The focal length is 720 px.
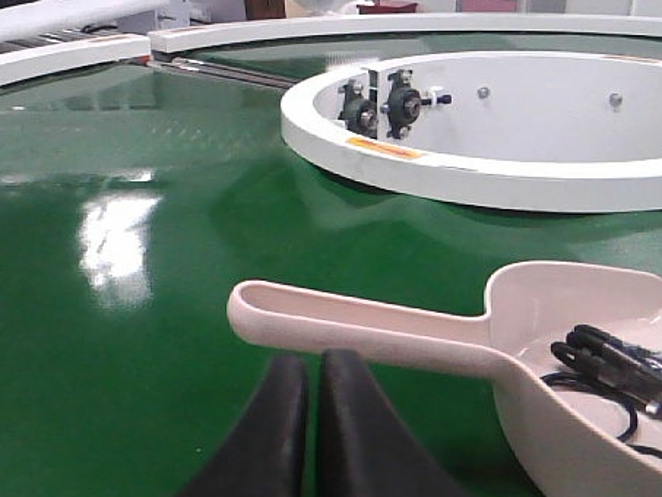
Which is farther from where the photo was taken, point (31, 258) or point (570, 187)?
point (570, 187)

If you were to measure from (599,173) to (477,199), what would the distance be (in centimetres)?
10.4

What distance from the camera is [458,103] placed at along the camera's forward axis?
3.735 ft

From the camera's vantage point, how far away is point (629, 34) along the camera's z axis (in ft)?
5.09

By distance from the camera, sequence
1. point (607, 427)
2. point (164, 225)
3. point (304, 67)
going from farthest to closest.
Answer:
point (304, 67)
point (164, 225)
point (607, 427)

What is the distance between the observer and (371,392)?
0.375 ft

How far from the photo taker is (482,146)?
45.52 inches

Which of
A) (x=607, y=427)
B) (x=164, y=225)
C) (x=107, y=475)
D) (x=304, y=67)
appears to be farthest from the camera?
(x=304, y=67)

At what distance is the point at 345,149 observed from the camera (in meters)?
0.69

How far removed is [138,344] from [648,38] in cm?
144.3

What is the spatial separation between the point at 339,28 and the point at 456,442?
1381 millimetres

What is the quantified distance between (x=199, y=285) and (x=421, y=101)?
685mm

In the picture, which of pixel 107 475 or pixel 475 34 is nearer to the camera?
pixel 107 475

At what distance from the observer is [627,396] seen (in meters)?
0.39

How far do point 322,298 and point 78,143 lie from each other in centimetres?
60.5

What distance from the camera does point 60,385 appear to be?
40.3 cm

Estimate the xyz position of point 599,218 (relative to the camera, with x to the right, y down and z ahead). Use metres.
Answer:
(0.227, -0.026, 0.616)

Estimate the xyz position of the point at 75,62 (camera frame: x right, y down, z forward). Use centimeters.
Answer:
(-44.3, -32.3, 122.9)

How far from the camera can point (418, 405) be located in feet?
1.28

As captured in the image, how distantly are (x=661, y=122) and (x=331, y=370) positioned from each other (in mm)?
1045

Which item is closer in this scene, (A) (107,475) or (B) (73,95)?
(A) (107,475)

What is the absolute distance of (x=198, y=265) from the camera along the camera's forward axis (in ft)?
1.78

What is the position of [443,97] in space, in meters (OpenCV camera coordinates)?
(0.175, -0.237, 1.121)
